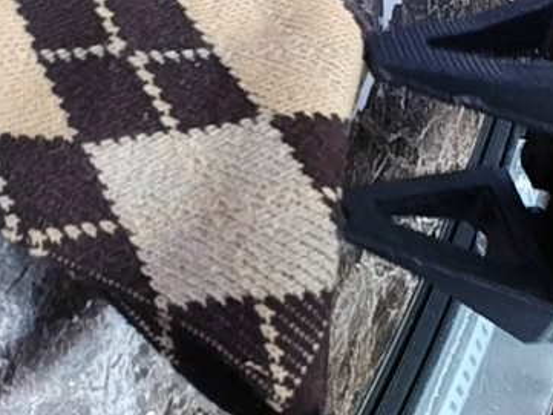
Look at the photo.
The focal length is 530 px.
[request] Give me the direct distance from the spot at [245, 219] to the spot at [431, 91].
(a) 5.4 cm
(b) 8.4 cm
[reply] a
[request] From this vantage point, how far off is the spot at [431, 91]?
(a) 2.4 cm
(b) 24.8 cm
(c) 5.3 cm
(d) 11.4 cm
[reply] d
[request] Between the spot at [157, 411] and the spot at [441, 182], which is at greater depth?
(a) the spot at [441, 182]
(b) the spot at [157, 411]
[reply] a
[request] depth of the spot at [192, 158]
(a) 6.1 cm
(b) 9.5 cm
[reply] b
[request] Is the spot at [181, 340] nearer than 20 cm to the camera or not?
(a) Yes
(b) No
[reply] a
